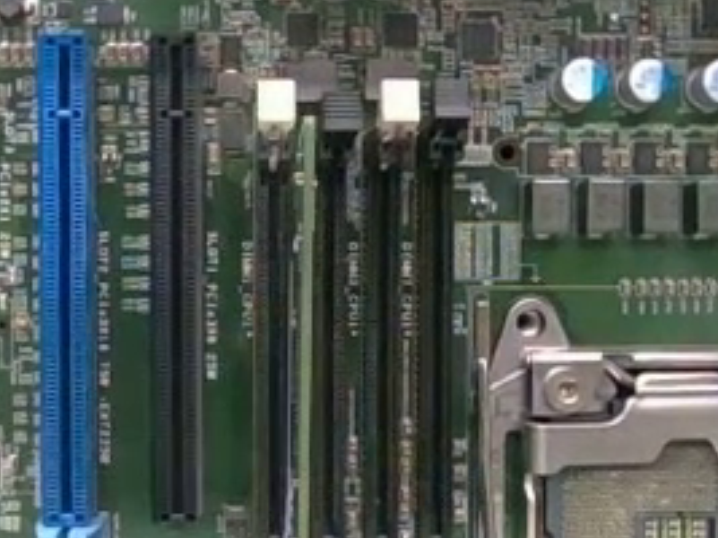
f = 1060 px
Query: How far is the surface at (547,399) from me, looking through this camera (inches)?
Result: 8.0 inches
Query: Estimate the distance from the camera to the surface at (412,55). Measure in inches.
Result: 8.1 inches
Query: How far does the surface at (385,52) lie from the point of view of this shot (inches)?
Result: 8.1 inches
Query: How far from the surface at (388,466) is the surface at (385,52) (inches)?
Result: 3.1 inches
